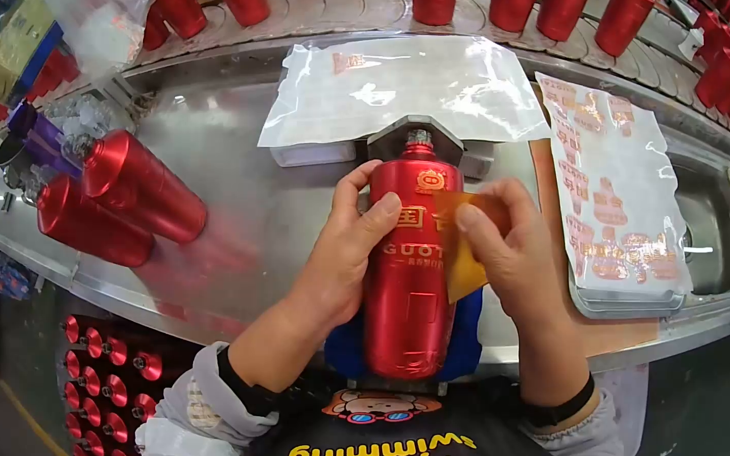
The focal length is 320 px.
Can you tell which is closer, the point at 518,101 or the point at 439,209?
the point at 439,209

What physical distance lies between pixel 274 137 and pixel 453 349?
0.996 ft

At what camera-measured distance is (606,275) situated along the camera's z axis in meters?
0.33

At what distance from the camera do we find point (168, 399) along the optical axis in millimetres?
231

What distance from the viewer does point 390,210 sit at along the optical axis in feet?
0.77

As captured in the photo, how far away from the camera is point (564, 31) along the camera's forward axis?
415mm

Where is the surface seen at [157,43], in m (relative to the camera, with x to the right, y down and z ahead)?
(-0.479, -0.427, 0.519)

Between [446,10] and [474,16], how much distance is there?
79 mm

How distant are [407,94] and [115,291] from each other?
1.756 feet

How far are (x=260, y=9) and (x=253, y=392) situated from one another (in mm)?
616

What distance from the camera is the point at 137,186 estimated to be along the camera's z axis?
259 mm

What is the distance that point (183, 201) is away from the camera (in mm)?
344

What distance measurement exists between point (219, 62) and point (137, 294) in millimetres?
425

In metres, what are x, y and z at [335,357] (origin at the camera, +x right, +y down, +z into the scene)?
(-0.030, 0.137, 0.313)

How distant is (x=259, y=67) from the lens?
50.0cm

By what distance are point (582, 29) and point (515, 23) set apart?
0.20m

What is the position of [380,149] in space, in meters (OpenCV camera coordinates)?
(0.016, -0.081, 0.320)

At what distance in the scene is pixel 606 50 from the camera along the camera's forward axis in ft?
1.40

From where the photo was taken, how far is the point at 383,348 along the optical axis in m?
0.25
